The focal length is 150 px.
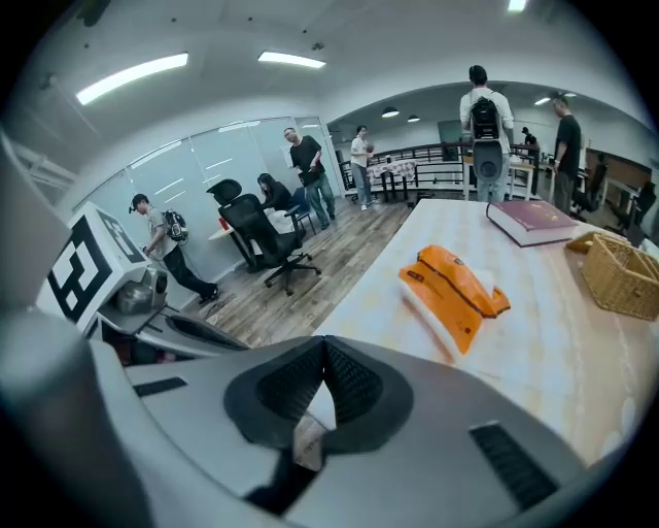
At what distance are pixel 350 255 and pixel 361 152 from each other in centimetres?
206.8

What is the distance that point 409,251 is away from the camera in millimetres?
344

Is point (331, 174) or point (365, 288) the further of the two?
point (331, 174)

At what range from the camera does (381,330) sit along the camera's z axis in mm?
210

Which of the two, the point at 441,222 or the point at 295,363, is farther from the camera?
the point at 441,222

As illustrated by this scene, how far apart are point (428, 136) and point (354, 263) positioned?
4.024 m

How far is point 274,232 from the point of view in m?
1.295

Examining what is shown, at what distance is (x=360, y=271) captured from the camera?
1.512 metres

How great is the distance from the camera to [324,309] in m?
1.255

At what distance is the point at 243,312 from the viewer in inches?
59.11

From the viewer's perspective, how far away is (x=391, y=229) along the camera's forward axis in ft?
6.645

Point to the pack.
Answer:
[453,289]

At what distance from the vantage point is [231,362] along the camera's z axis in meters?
0.060

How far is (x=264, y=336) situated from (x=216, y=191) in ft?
3.992

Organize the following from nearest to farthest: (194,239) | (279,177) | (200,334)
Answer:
1. (200,334)
2. (194,239)
3. (279,177)

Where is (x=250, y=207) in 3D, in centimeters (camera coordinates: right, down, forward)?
(-58.7, -40.8, 107.4)

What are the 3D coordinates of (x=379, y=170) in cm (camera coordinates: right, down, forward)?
(92.8, -165.5, 252.6)

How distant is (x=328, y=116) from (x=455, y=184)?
343.7 cm
